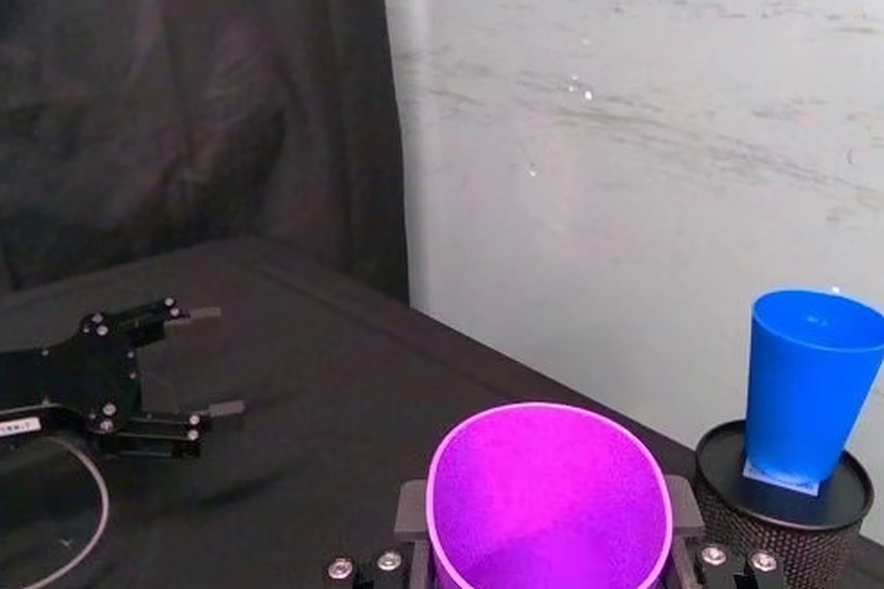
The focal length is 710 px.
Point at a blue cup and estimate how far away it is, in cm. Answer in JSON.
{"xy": [800, 363], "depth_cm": 31.5}
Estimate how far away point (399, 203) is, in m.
1.05
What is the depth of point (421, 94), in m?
1.06
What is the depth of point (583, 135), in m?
0.85
